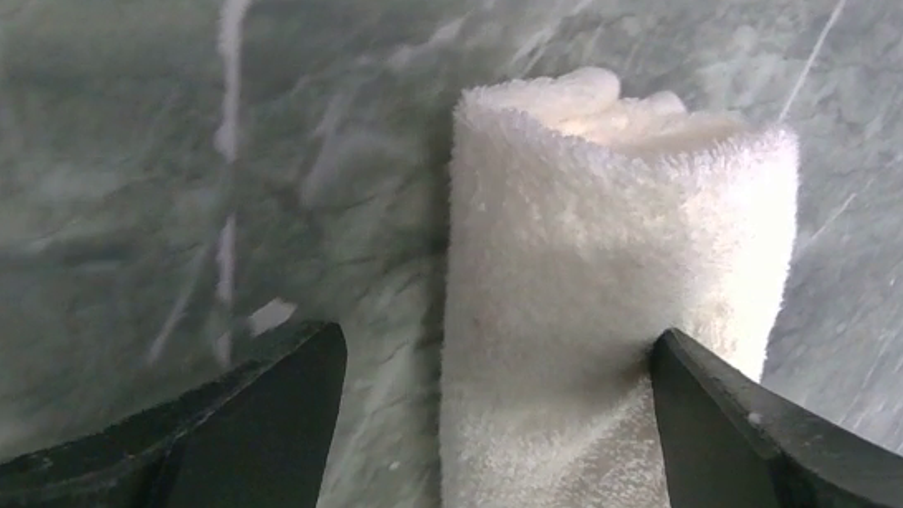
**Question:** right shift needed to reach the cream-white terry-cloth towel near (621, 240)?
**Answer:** Yes.

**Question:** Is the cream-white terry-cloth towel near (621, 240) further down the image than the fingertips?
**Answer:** No.

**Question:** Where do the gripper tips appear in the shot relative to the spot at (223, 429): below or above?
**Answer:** Above.

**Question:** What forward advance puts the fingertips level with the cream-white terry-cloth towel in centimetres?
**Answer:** 0.8 centimetres.

